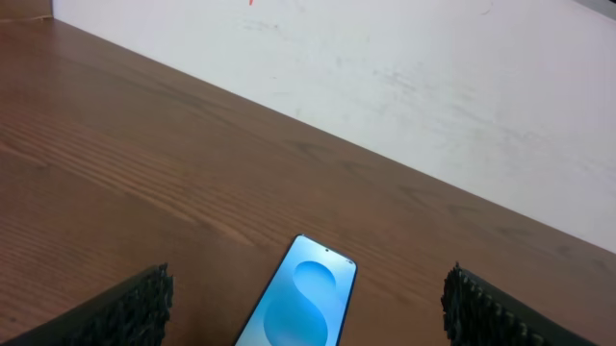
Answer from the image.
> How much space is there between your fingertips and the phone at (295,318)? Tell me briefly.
About 0.188 m straight-line.
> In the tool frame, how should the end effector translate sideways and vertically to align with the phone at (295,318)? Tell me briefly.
You'd move 0.011 m left and 0.152 m down.
